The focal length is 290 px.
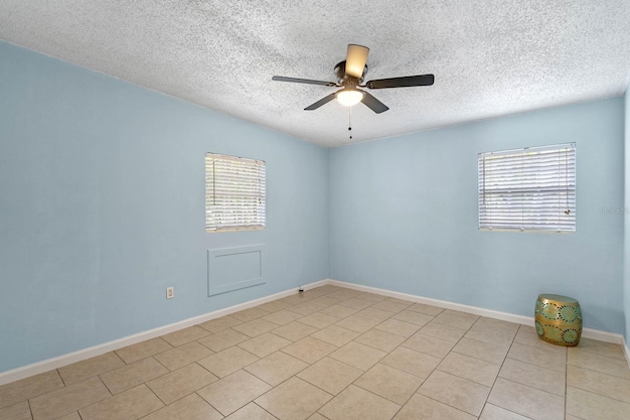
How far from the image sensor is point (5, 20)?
1983 millimetres

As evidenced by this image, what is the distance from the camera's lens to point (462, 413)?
6.40 feet

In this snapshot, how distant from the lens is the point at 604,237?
3095 mm

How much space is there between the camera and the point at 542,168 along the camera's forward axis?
345 cm

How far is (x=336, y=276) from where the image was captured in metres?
5.45

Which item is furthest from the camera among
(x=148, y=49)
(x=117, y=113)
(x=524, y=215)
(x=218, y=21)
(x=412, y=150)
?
(x=412, y=150)

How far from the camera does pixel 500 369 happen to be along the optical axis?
8.23 feet

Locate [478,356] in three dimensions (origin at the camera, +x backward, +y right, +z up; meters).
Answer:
(-2.74, 1.55, -1.39)

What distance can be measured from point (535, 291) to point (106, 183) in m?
4.86

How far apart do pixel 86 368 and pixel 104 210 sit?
1.39 m

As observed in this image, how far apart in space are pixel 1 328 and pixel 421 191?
4.75 m

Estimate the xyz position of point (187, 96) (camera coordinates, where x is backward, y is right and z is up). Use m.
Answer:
(-3.24, -1.44, 1.28)

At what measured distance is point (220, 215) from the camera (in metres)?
3.79

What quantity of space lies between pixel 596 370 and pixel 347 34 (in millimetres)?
3438

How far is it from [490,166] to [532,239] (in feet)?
3.37

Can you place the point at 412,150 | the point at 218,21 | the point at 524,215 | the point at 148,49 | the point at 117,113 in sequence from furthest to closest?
1. the point at 412,150
2. the point at 524,215
3. the point at 117,113
4. the point at 148,49
5. the point at 218,21

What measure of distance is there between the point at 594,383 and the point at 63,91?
5.07m

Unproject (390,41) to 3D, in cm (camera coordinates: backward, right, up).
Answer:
(-213, 56, 124)

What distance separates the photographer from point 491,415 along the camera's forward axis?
193 centimetres

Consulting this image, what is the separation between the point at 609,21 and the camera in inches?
74.0

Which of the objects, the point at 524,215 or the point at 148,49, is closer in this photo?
the point at 148,49

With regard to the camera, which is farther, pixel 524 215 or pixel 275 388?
pixel 524 215

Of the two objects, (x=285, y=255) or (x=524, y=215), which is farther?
(x=285, y=255)
